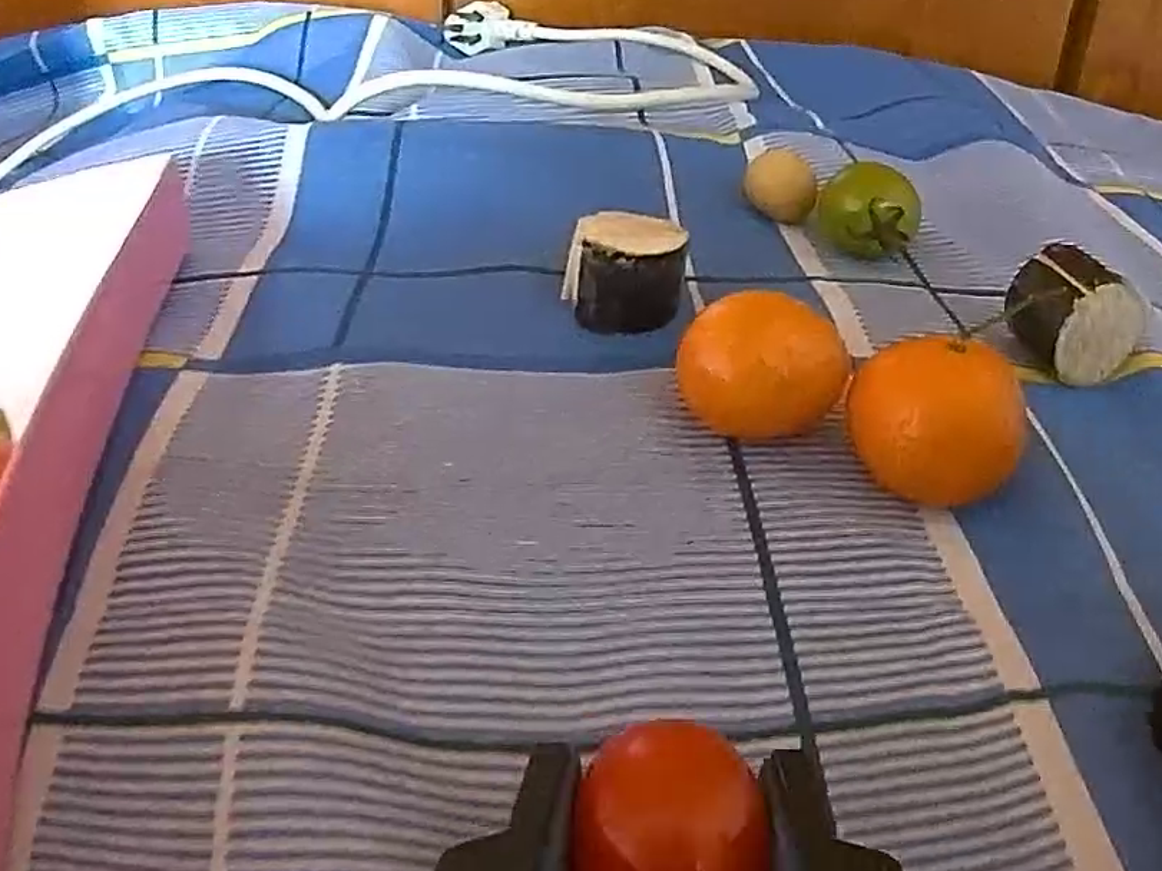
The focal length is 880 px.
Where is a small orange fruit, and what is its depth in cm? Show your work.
Location: (762, 367)
Edges: (675, 364), (850, 364)
Size in the image = 850 − 675 = 175 px
Actual size ≈ 3.8 cm
Distance = focal length × actual size / size in the image = 880 × 3.8 / 175 = 19.1 cm
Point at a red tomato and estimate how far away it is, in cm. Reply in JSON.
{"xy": [668, 845], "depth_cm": 10.1}
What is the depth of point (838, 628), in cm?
15.6
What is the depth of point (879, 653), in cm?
15.2
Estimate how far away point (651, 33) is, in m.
0.39
